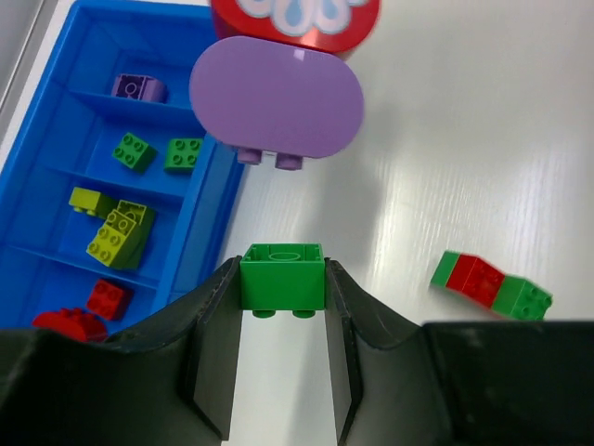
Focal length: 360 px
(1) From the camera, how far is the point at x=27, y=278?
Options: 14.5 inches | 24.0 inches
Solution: 14.5 inches
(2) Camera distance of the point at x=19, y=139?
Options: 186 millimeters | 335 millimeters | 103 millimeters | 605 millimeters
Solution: 335 millimeters
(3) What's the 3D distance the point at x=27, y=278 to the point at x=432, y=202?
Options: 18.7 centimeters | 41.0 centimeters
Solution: 41.0 centimeters
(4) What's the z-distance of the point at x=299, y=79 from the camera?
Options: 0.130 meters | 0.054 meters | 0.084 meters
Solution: 0.130 meters
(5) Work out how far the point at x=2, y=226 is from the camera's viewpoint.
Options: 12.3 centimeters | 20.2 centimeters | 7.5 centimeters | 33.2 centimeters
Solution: 33.2 centimeters
